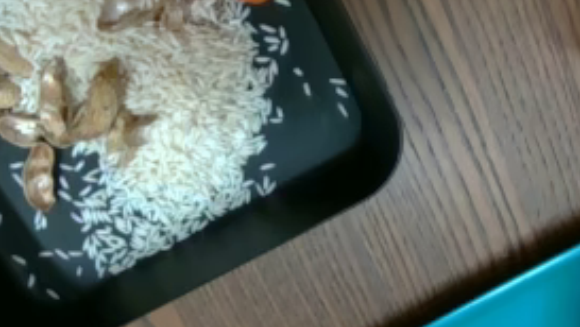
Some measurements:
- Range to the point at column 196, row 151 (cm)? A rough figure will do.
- 29 centimeters
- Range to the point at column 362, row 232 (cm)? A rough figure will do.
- 30 centimeters
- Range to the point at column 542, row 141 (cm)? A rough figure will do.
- 29 centimeters
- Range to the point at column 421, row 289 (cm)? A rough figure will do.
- 31 centimeters
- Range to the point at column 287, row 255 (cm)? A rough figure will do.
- 30 centimeters
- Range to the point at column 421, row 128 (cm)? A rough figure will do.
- 29 centimeters
